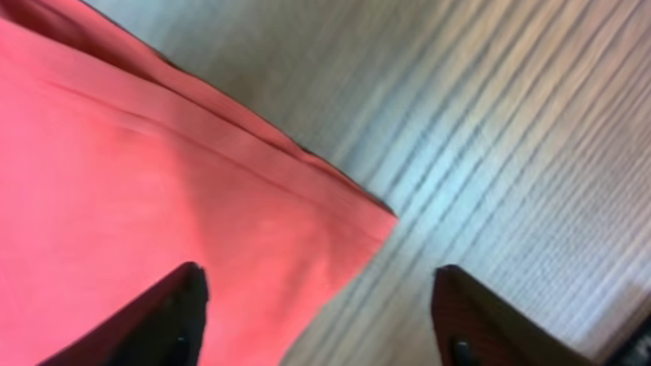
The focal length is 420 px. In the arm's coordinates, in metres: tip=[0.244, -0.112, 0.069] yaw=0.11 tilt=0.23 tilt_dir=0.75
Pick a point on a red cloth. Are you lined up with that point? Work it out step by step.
Red cloth: pixel (100, 175)
Where the gripper would land: (283, 164)
Offset right in the image ≈ -0.070 m
Offset up in the image ≈ -0.001 m
Image right, in the arm's axes = (cos(yaw), sin(yaw)) = (cos(0.11), sin(0.11)) = (0.994, 0.110)
Image up, in the arm's axes = (-sin(yaw), cos(yaw)) = (-0.110, 0.994)
Move = offset right × image right + offset up × image up = -0.070 × (0.994, 0.110) + (-0.001) × (-0.110, 0.994) = (-0.069, -0.009) m
New position = tip + move = (0.244, -0.112) + (-0.069, -0.009) = (0.175, -0.121) m
Length of the move = √((-0.069)² + (-0.009)²) = 0.070 m
Lined up (within 0.02 m)? 0.070 ≥ 0.02, so no
